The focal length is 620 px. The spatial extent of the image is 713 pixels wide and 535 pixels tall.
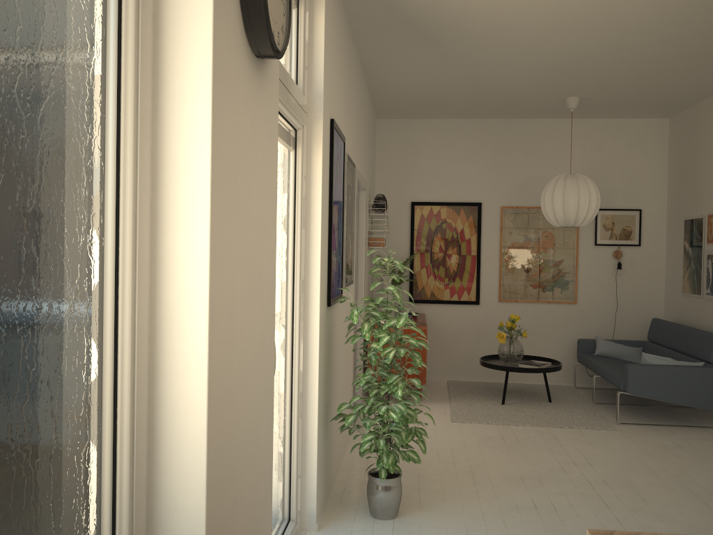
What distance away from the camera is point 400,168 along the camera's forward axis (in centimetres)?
693

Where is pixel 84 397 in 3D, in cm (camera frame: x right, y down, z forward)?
(-53, 26, 121)

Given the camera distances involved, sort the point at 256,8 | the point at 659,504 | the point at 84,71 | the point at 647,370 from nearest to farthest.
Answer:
the point at 84,71 → the point at 256,8 → the point at 659,504 → the point at 647,370

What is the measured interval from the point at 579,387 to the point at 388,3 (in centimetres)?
457

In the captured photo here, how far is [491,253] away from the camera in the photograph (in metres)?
6.84

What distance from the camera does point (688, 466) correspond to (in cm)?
415

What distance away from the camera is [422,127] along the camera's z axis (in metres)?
6.90

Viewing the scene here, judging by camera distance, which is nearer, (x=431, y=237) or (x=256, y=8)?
(x=256, y=8)

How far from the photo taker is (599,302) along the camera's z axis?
6.74 meters

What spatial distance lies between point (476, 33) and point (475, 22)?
0.21 meters

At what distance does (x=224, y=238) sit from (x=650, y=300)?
20.6ft

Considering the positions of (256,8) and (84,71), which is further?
(256,8)

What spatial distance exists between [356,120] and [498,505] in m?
2.83

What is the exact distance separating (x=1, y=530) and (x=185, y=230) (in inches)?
26.8

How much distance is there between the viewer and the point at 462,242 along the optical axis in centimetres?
686

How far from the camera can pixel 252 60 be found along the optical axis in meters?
1.73

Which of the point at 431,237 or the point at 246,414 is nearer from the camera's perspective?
the point at 246,414

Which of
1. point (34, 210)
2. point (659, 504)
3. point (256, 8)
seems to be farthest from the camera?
point (659, 504)

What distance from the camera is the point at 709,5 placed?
3.66 metres

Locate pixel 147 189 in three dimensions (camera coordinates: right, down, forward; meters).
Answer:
(-0.47, -0.17, 1.39)

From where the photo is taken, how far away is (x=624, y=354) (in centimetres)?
635

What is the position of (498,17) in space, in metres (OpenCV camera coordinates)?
(0.90, -1.55, 3.91)

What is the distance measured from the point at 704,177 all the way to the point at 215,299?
5726 mm
